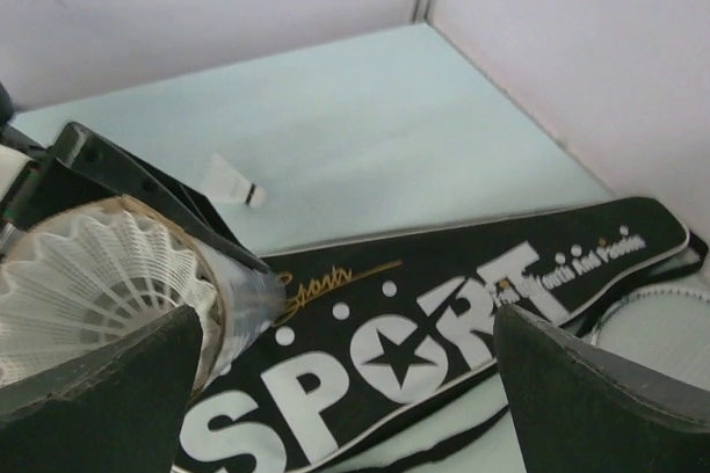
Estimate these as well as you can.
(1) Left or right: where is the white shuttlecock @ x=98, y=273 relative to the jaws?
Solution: Left, judging by the image.
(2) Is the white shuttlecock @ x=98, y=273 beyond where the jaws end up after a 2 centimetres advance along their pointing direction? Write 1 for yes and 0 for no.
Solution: 0
